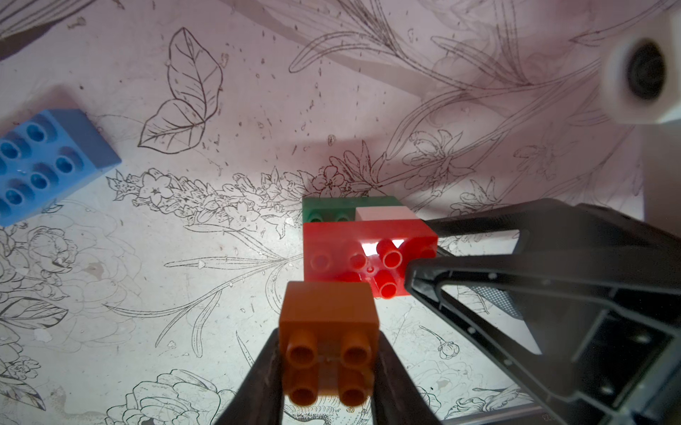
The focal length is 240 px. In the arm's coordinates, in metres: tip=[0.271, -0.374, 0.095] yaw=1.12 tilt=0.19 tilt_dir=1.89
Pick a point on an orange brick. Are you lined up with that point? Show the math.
Orange brick: pixel (328, 312)
Where the gripper would land: (330, 343)
Error right in the image ≈ -0.002 m
Error up in the image ≈ 0.025 m
Image right, in the arm's axes = (cos(yaw), sin(yaw)) = (cos(1.12), sin(1.12)) = (0.436, 0.900)
Image up, in the arm's axes = (-sin(yaw), cos(yaw)) = (-0.900, 0.436)
Move = error right × image right + error up × image up = -0.002 × (0.436, 0.900) + 0.025 × (-0.900, 0.436) = (-0.023, 0.009) m
Goal = tip + move = (0.271, -0.374) + (-0.023, 0.009) = (0.248, -0.365) m
Distance to move = √((-0.023)² + 0.009²) = 0.025 m
Lined up (within 0.02 m)? 0.025 ≥ 0.02, so no
